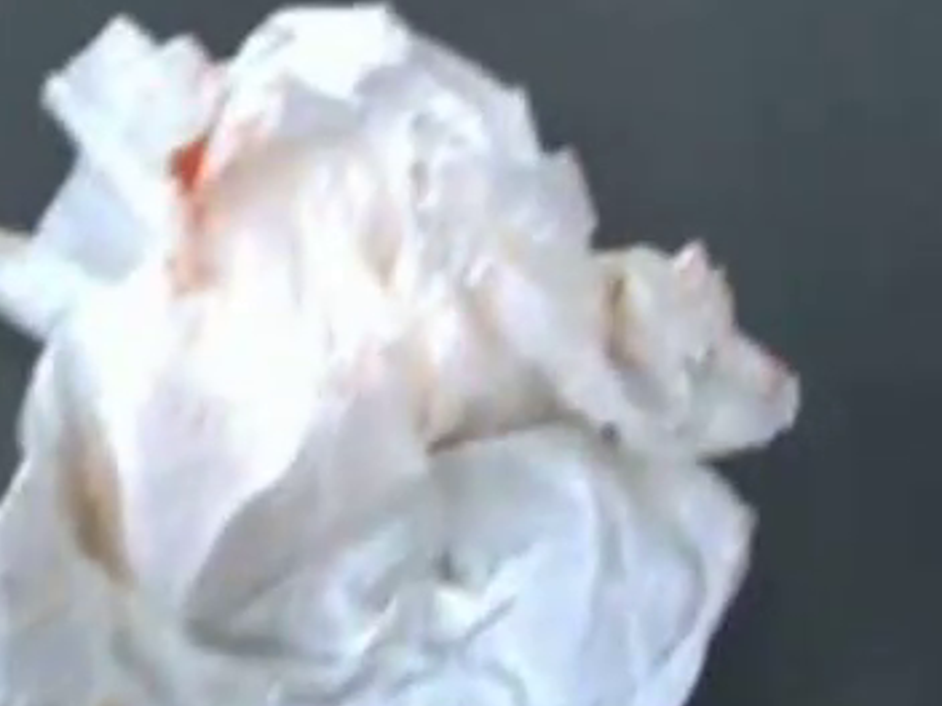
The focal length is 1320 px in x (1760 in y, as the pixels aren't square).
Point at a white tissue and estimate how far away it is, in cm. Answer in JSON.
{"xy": [367, 546], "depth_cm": 16.9}
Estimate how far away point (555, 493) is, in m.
0.170
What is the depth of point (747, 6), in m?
0.245
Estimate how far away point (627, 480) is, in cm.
17.2
